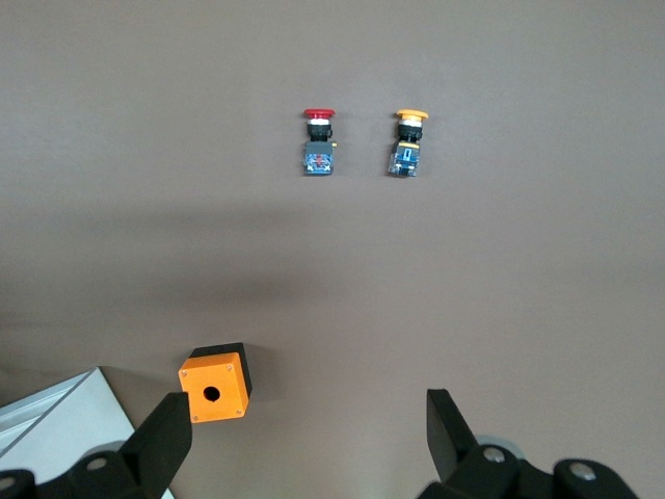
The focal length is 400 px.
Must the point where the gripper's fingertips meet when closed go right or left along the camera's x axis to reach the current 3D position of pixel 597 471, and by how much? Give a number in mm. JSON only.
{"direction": "right", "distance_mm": 72}

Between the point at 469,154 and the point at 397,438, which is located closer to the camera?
the point at 469,154

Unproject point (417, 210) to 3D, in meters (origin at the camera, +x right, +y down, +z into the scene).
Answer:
(0.109, -0.054, 0.531)

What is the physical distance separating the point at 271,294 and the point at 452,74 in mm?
367

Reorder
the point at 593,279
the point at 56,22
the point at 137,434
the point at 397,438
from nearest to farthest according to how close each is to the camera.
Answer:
the point at 137,434 → the point at 56,22 → the point at 593,279 → the point at 397,438

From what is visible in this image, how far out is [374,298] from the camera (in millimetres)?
556

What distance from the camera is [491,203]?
1.740ft

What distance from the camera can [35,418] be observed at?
19.80 inches

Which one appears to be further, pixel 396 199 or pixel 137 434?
pixel 396 199

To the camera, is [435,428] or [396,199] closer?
[435,428]

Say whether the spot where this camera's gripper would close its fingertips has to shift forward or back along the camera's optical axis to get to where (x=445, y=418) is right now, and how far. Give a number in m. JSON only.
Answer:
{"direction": "back", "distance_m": 0.039}

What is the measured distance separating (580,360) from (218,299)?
52.7 centimetres

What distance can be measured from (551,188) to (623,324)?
23.2 centimetres

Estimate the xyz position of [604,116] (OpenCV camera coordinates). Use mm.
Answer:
(344, -171, 508)

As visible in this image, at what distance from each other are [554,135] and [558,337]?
281 mm

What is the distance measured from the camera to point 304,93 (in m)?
0.496

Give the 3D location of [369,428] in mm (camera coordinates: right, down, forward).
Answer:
(52, 267, 601)

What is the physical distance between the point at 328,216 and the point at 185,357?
0.286m

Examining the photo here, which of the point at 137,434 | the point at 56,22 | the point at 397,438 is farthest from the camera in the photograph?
the point at 397,438

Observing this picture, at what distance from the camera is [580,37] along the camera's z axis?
48.7 cm

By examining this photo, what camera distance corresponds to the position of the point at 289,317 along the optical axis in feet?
1.839

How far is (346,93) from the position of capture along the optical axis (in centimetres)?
49.7

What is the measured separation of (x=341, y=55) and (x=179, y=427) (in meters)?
0.464

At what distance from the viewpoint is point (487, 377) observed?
0.585 metres

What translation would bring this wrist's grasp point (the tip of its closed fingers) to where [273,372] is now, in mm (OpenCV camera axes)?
(-77, 115, 415)

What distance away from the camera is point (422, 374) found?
583mm

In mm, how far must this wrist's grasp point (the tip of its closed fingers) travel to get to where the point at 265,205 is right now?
390
